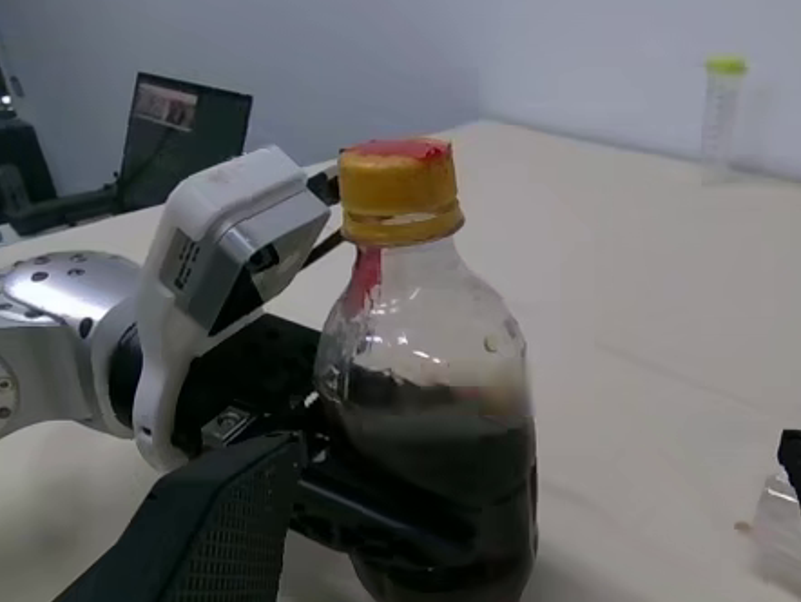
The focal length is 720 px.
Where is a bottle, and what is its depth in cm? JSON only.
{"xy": [419, 378], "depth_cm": 18.7}
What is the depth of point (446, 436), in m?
0.193
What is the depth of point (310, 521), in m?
0.215
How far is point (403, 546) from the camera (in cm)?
20.8
